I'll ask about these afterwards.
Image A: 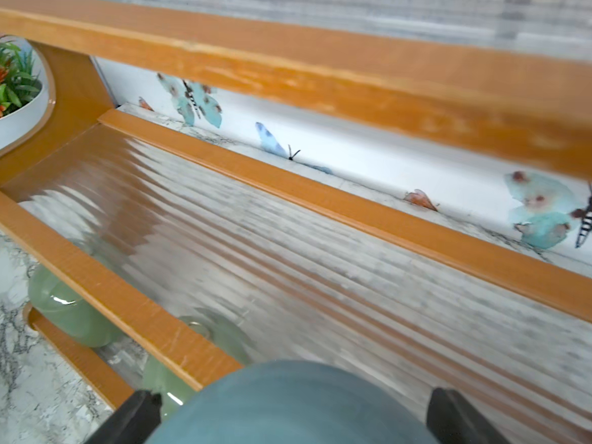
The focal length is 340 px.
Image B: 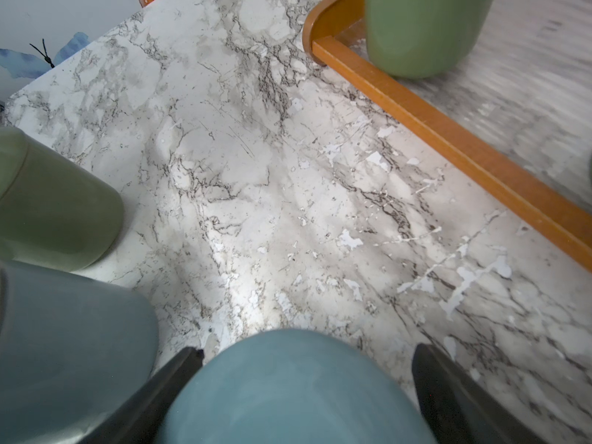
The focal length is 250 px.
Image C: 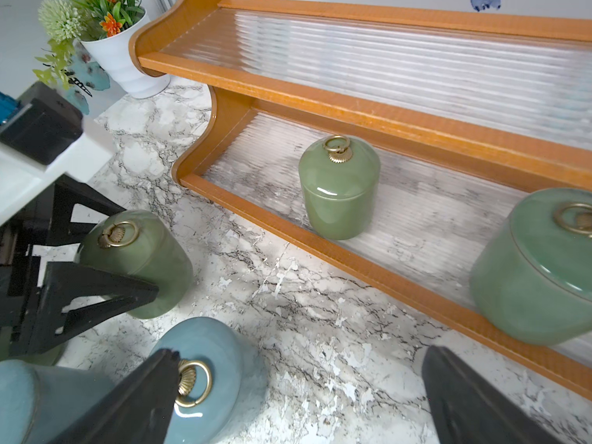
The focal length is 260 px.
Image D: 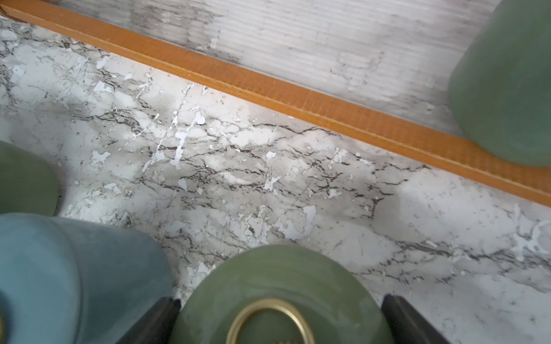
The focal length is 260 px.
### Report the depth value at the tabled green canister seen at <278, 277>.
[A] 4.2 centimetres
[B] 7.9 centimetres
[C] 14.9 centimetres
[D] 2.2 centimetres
[B]

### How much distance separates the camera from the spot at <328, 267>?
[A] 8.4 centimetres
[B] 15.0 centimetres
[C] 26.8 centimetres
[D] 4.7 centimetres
[A]

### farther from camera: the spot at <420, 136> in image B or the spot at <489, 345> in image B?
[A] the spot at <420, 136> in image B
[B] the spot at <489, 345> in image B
[A]

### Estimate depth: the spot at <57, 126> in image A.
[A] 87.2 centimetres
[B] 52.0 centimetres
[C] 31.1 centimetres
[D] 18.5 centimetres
[C]

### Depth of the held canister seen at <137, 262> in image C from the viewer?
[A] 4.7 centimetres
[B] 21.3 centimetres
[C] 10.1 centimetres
[B]

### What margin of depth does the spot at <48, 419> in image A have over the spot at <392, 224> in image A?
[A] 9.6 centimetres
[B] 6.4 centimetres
[A]

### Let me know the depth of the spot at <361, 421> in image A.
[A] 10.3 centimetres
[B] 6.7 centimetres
[B]

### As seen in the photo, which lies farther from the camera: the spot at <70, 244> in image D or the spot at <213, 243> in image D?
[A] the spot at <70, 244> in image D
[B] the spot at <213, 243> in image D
[B]

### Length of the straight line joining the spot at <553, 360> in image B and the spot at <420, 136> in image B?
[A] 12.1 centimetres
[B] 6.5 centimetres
[A]

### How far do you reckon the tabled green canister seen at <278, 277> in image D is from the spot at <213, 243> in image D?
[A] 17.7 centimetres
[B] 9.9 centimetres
[B]

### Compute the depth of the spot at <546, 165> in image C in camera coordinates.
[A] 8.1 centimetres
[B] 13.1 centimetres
[B]

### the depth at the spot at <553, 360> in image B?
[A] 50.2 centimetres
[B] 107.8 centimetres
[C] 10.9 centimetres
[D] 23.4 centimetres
[C]

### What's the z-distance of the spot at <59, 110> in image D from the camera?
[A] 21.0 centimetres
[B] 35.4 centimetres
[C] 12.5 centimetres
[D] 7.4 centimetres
[A]

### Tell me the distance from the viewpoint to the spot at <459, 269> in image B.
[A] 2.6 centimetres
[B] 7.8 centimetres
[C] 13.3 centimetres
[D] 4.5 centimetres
[C]

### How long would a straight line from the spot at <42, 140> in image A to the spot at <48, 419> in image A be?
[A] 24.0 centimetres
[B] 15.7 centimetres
[A]

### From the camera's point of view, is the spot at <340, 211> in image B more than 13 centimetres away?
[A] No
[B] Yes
[B]

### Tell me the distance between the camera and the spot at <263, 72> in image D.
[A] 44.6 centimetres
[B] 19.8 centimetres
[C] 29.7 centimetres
[B]

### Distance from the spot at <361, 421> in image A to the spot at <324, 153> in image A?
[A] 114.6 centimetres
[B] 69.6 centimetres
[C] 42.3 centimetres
[C]

